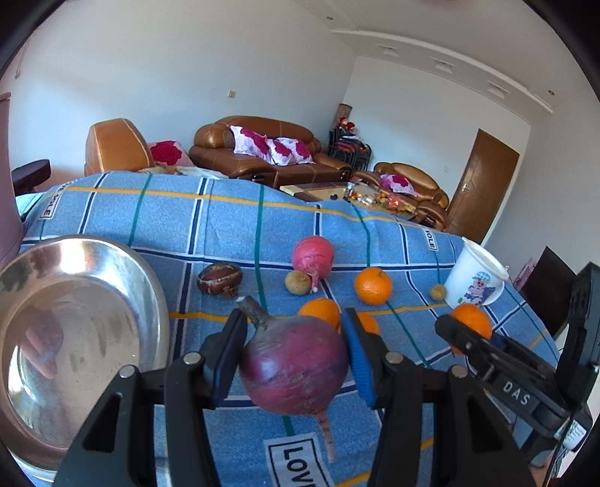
In the depth comparison of the pink radish at (313,255) and the brown fruit at (219,279), the closer one is the brown fruit.
The steel bowl at (150,285) and the dark purple beet at (294,365) differ in depth, and the closer of them is the dark purple beet.
The Euclidean distance from the steel bowl at (150,285) to the dark purple beet at (294,365) measures 13.7 cm.
Between the point at (368,221) and the point at (107,269), the one that lies farther from the camera is the point at (368,221).
Along the camera's viewing axis, the small tan fruit at (297,282) is 23.6 cm out.
The small tan fruit at (297,282) and the pink radish at (313,255) sit about 3.4 cm from each other.
The distance from the camera to the point at (471,233) comes out to 322.5 cm.
The distance from the camera to the point at (329,166) is 310.4 cm.
